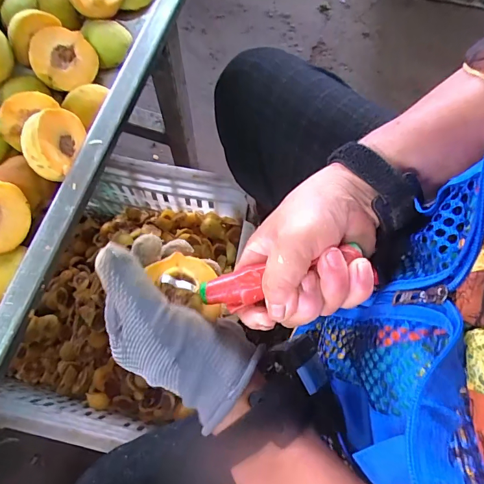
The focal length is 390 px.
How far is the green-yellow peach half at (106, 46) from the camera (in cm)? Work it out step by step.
Opposite edges: (83, 36), (132, 36)
Actual span ≈ 5.2 cm
Span in pixels = 132 − 83 = 49 px
Depth = focal length × actual span ÷ span in pixels = 390 × 5.2 ÷ 49 = 41.4 cm
